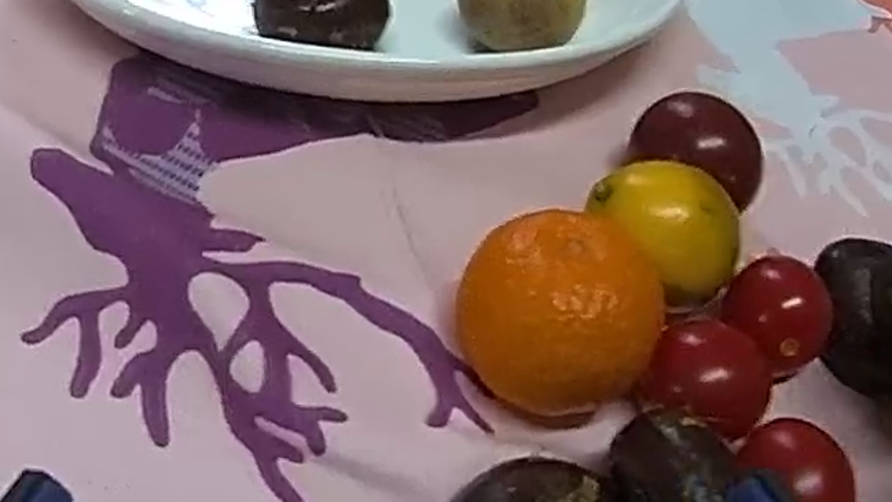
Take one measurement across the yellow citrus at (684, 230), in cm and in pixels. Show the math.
Physical size ≈ 3.8 cm
Edges: (628, 165), (727, 280)
Size in the image = √((727 - 628)² + (280 - 165)²) = 152 px
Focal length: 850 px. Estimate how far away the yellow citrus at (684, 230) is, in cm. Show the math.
Distance from the camera = focal length × physical size / size in the image = 850 × 3.8 / 152 = 21.2 cm
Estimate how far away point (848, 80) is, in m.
0.31
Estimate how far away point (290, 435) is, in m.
0.18
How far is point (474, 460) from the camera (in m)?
0.18
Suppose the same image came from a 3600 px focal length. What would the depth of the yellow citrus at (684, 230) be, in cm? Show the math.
Distance from the camera = focal length × physical size / size in the image = 3600 × 3.8 / 152 = 90.0 cm
